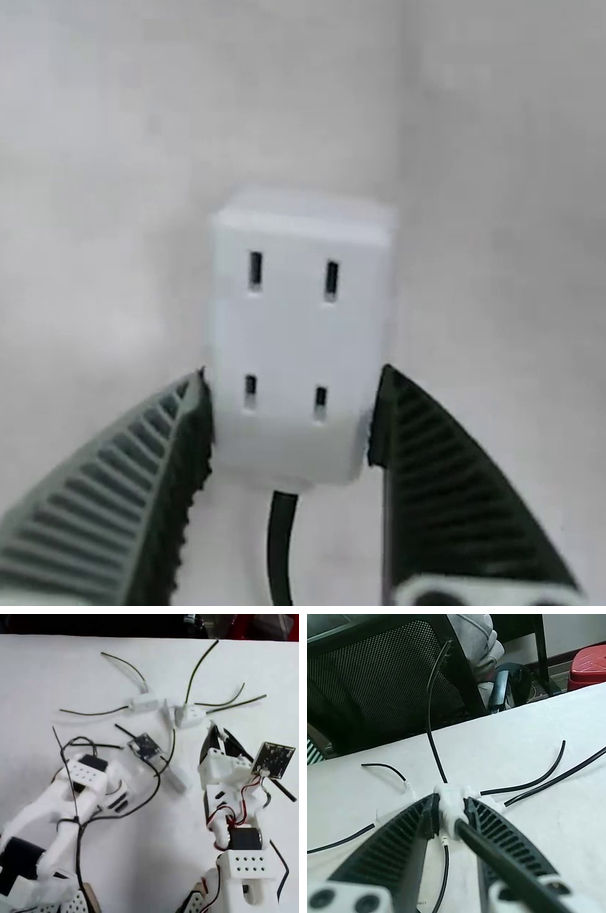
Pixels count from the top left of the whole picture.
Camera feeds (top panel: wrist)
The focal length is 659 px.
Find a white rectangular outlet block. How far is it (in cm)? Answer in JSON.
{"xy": [304, 303], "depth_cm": 10.5}
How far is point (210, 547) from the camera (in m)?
0.14
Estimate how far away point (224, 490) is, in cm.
13.2
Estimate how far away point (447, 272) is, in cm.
11.3
